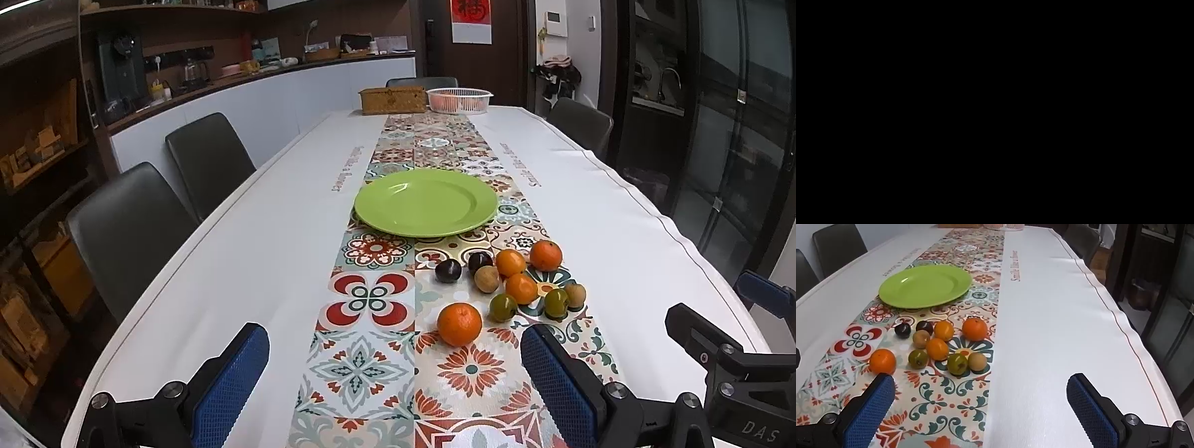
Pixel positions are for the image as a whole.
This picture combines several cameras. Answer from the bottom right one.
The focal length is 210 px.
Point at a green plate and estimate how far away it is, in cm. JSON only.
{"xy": [926, 287], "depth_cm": 48.7}
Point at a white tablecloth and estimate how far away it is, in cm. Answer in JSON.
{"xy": [1056, 350], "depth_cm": 31.9}
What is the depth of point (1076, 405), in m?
0.09
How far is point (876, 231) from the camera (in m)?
1.50
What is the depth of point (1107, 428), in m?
0.06
